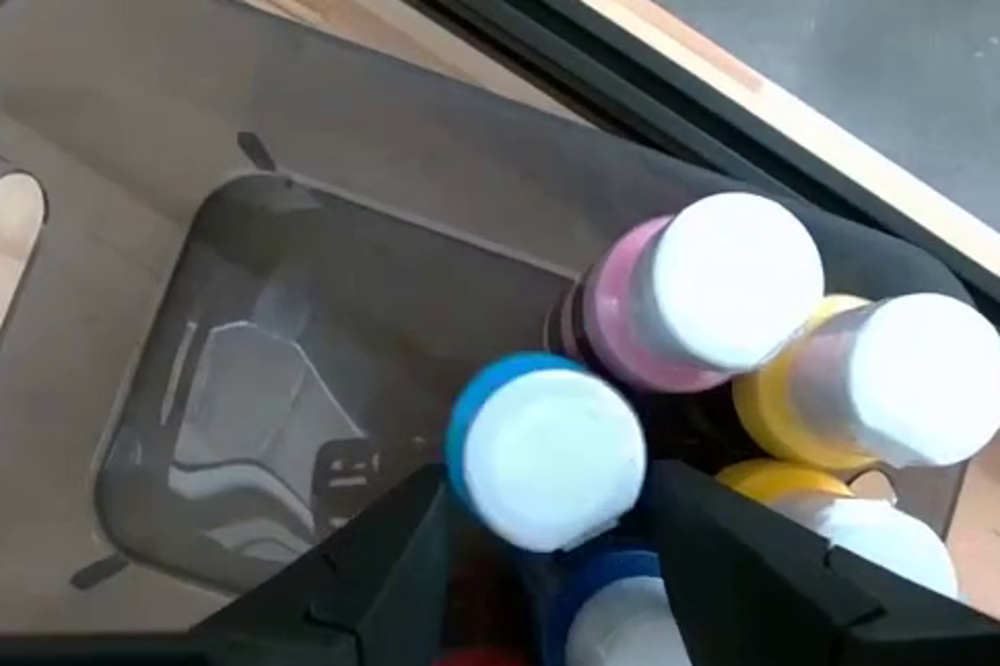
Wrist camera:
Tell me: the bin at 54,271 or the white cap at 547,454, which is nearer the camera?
white cap
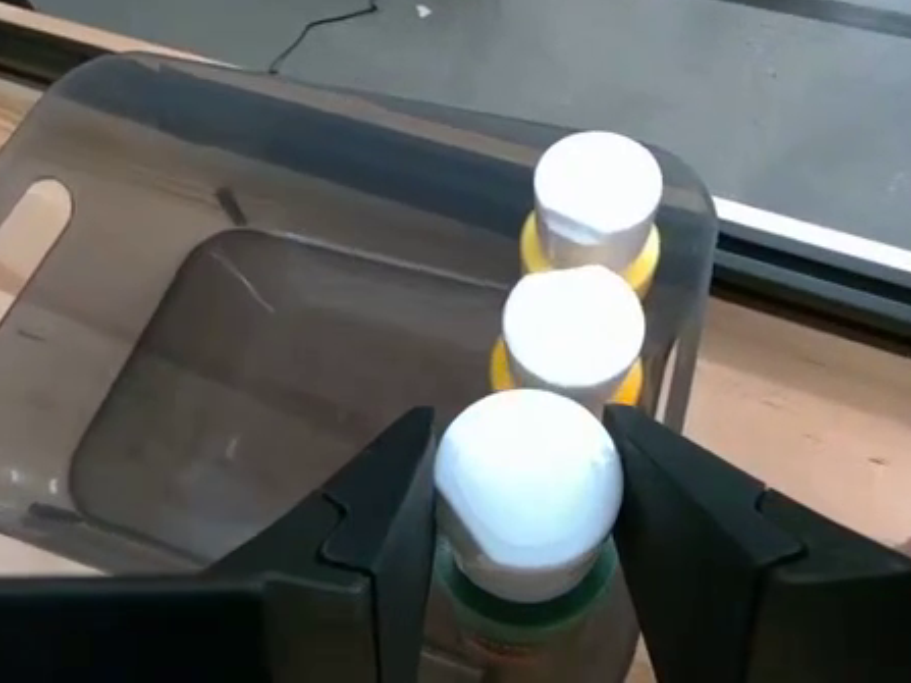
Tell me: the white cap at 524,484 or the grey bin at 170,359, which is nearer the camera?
white cap
